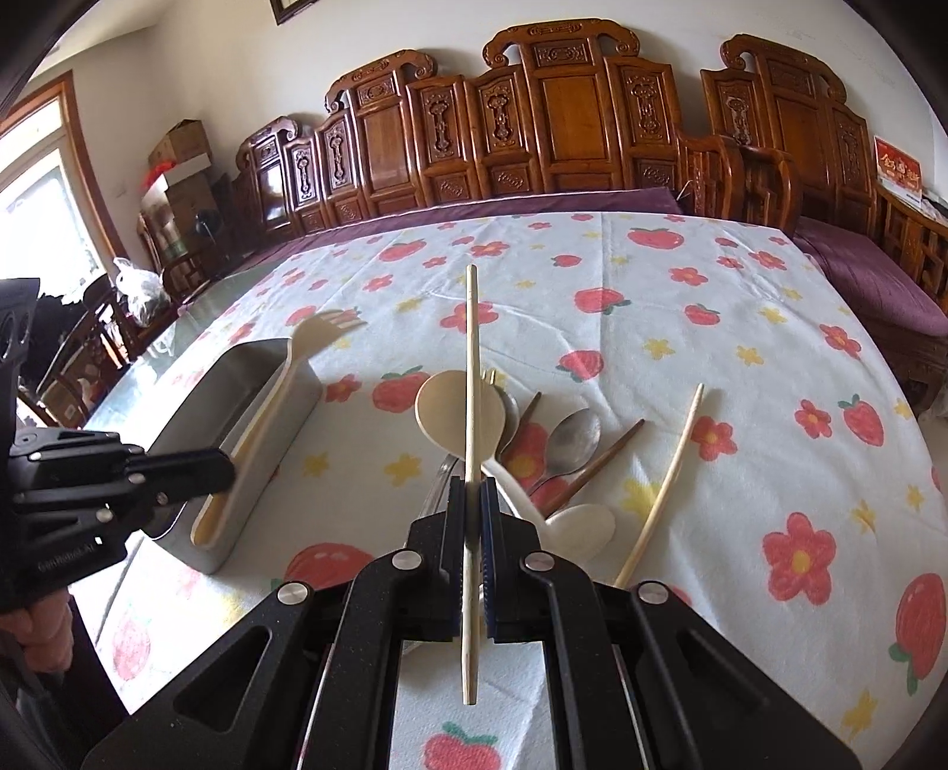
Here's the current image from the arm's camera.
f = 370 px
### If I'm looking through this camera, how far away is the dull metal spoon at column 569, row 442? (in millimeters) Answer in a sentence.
The dull metal spoon at column 569, row 442 has a depth from the camera of 208 mm.

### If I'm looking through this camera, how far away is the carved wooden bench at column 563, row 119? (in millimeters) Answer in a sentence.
The carved wooden bench at column 563, row 119 has a depth from the camera of 880 mm.

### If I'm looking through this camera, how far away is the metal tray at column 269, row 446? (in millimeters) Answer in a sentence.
The metal tray at column 269, row 446 has a depth from the camera of 248 mm.

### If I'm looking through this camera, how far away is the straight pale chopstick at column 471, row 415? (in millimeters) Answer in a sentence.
The straight pale chopstick at column 471, row 415 has a depth from the camera of 138 mm.

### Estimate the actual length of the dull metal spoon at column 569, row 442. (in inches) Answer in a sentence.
The true length of the dull metal spoon at column 569, row 442, not its pixel size, is 2.3 in.

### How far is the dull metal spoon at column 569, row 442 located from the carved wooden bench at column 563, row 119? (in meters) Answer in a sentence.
The distance separating the dull metal spoon at column 569, row 442 and the carved wooden bench at column 563, row 119 is roughly 1.160 m.

